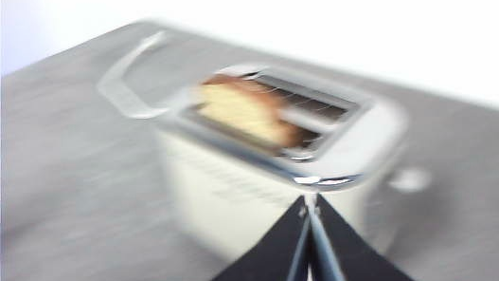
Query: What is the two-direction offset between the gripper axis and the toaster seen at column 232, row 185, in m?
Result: 0.077 to the left; 0.137 down
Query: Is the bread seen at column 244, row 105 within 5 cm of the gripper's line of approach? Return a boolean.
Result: False
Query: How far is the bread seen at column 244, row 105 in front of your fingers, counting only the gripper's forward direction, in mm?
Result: 275
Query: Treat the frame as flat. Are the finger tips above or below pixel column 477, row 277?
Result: Above
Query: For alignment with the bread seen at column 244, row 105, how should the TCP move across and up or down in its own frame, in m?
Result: 0.062 to the left; 0.058 down
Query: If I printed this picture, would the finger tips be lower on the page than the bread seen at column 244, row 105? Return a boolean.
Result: True
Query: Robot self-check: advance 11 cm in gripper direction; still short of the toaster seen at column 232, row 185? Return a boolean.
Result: True
